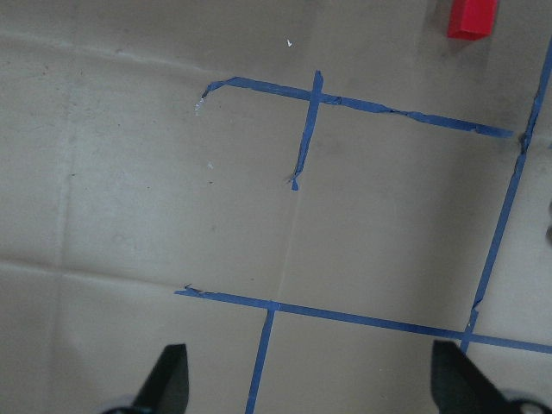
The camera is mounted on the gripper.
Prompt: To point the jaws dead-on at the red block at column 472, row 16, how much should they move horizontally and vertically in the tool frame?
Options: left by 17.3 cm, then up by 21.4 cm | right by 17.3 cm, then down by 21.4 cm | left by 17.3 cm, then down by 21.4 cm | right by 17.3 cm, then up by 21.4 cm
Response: right by 17.3 cm, then up by 21.4 cm

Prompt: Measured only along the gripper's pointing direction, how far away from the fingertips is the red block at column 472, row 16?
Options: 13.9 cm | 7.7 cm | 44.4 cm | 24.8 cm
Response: 24.8 cm

